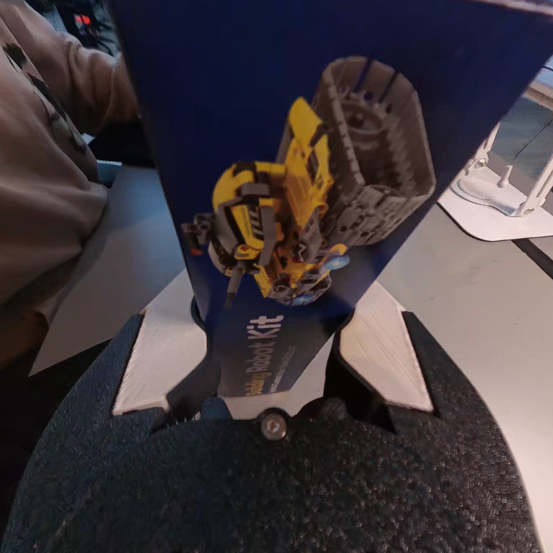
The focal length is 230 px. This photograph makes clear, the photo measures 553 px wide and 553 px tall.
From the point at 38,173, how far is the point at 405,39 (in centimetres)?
38.3

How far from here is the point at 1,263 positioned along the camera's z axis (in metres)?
0.223

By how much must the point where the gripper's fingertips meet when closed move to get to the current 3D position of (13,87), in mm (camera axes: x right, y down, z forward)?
(-274, -182, 88)

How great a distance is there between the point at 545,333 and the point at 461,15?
357 mm

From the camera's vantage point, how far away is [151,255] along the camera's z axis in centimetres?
29.2

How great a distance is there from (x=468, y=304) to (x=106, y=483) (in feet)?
1.112

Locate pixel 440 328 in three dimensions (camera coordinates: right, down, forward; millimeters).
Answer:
(175, 56, 247)

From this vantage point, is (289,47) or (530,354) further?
(530,354)

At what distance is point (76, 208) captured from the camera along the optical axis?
0.291 m

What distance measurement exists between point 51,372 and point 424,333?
261mm

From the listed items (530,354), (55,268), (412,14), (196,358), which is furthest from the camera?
(55,268)

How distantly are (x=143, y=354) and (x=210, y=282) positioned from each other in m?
0.033

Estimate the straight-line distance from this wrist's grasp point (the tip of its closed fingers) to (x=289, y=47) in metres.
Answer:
0.123

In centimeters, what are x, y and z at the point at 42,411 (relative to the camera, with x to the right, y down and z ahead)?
(-17.1, 9.9, 17.0)

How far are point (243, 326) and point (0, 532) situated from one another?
200 millimetres

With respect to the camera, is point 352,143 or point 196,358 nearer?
point 352,143

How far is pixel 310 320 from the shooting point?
89 millimetres

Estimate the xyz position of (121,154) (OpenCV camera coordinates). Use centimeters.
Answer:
(-27.3, -21.5, 40.8)

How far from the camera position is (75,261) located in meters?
0.283

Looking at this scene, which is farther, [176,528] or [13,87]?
[13,87]

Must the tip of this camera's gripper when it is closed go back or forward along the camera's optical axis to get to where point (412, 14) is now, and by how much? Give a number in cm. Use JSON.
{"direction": "back", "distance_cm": 12.3}

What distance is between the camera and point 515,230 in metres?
0.343

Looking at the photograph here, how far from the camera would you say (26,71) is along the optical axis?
275mm

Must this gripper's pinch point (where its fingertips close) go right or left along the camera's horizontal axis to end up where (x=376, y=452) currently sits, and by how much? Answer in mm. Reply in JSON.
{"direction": "right", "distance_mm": 20}

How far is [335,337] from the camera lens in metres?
0.080

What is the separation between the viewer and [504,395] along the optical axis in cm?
21.0

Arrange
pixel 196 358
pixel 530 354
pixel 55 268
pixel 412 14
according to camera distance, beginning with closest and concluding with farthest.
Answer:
pixel 412 14, pixel 196 358, pixel 530 354, pixel 55 268
